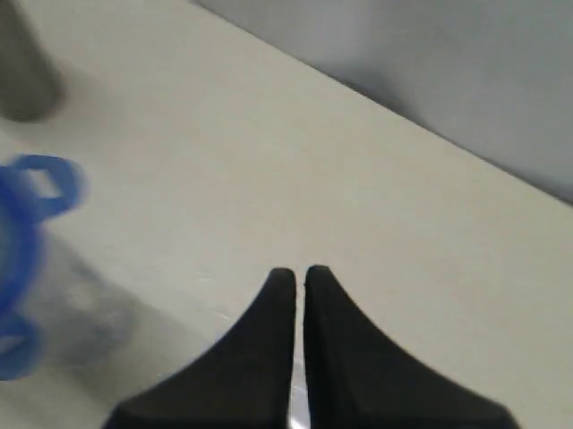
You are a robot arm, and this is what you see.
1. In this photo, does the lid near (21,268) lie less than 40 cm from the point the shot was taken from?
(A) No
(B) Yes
B
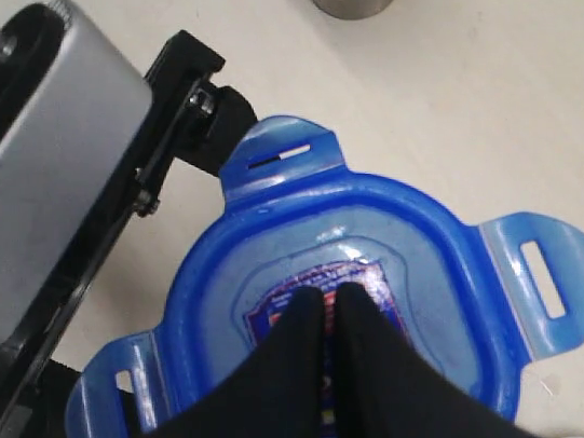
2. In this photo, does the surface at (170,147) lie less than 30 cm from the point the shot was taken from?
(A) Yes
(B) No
A
